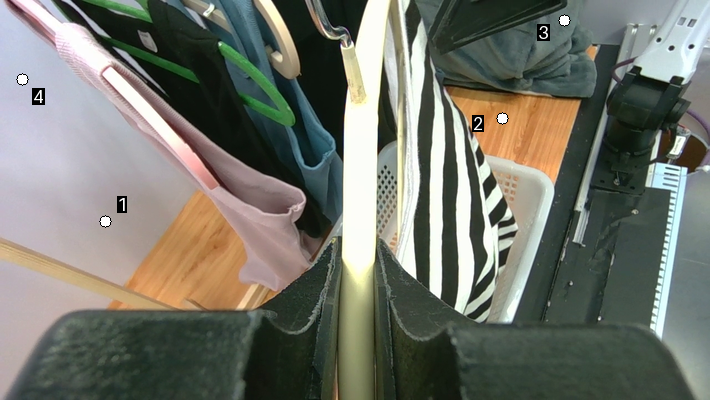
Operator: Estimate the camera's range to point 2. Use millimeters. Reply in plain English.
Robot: I'd estimate 696 mm.
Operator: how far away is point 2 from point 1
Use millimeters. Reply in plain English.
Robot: I'd say 788 mm.
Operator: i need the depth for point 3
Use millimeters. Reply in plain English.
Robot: 639 mm or so.
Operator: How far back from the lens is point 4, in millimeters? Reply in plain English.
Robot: 525 mm or so.
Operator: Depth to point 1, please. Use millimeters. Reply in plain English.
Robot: Estimated at 678 mm.
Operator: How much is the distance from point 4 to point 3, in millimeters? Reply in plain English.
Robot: They're about 884 mm apart.
